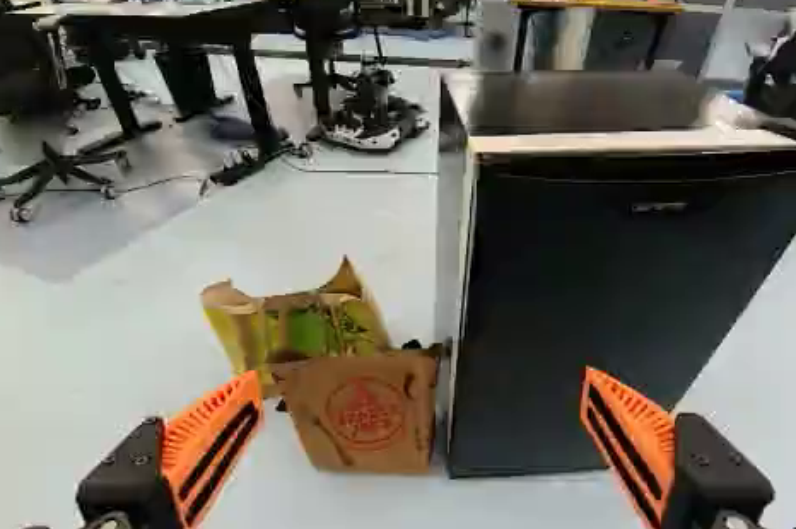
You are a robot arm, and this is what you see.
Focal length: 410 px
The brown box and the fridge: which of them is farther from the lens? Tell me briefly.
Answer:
Farther: the brown box
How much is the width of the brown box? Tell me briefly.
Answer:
32.5 cm, roughly.
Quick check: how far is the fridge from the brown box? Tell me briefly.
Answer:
57.0 cm or so.
